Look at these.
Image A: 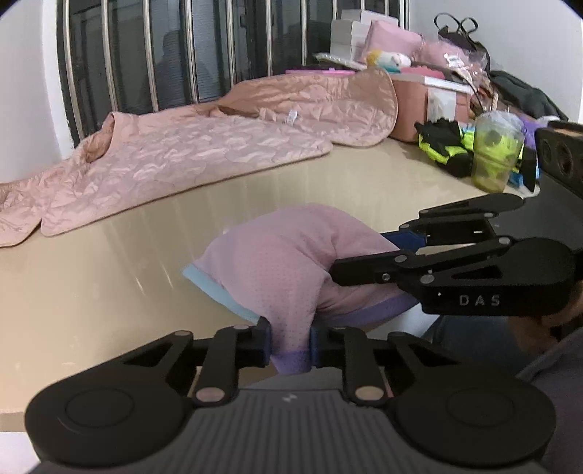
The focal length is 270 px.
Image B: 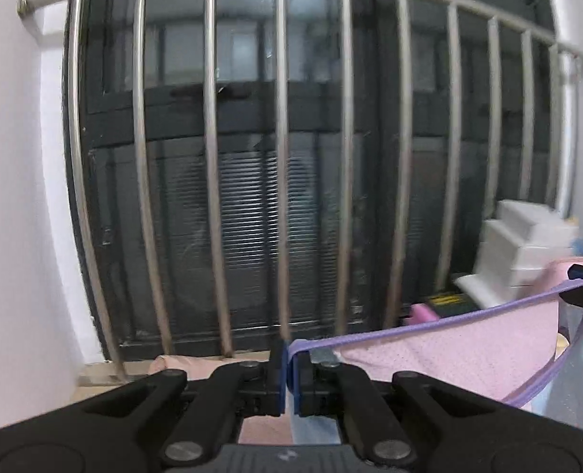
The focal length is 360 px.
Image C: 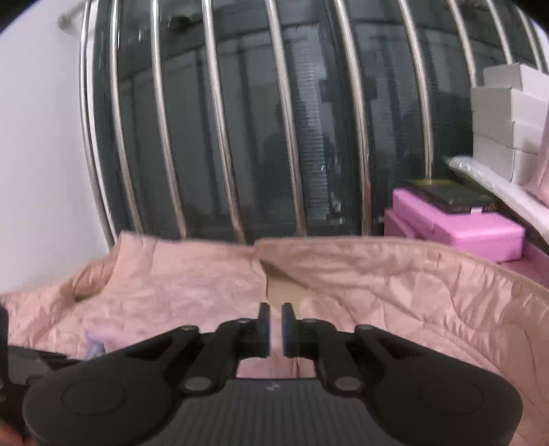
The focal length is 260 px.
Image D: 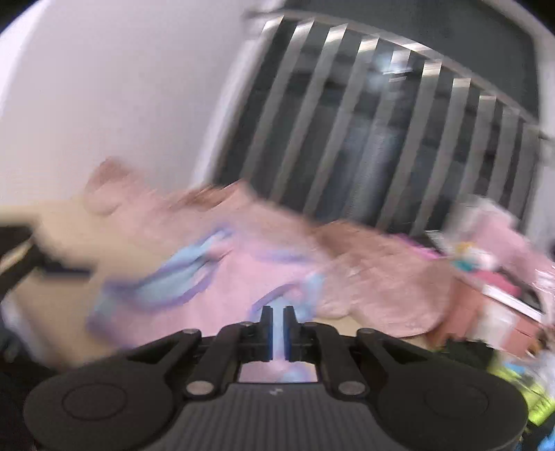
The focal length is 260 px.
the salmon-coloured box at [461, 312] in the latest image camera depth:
14 inches.
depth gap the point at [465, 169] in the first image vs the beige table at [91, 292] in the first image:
6 inches.
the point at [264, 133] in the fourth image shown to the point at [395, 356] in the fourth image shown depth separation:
33 inches.
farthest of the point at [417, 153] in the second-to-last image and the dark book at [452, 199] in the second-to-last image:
The point at [417, 153] in the second-to-last image.
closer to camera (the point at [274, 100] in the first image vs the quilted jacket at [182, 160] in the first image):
The quilted jacket at [182, 160] in the first image.
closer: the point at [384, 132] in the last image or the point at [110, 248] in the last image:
The point at [110, 248] in the last image.
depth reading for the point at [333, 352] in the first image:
4 inches.
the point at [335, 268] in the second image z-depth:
32 inches.
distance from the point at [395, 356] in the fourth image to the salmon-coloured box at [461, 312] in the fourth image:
15 inches.
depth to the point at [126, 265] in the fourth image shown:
13 inches.
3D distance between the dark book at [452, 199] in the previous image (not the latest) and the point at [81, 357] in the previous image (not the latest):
23 inches.
